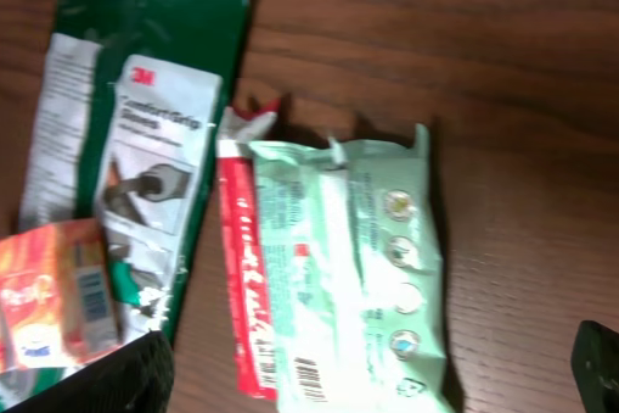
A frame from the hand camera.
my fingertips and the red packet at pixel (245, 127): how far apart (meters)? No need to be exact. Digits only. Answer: 0.12
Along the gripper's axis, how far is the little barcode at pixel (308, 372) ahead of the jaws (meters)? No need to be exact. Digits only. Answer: 0.05
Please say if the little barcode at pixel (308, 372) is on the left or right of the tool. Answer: left
